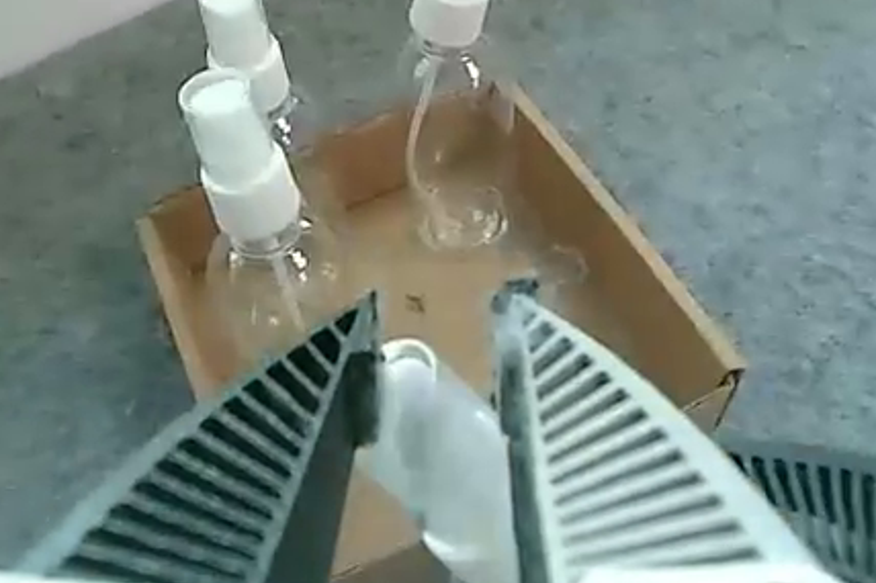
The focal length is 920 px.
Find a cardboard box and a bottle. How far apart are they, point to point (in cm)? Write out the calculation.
Cardboard box: pixel (631, 301), depth ≈ 32.4 cm
Bottle: pixel (453, 46), depth ≈ 29.1 cm
Difference in the image plane ≈ 10.6 cm
Depth difference = 32.4 − 29.1 = 3.3 cm
Distance = √(difference in the image plane² + depth difference²) = √(10.6² + 3.3²) = 11.1 cm
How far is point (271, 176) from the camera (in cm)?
23.4
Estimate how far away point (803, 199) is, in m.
0.366
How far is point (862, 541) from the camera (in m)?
0.132
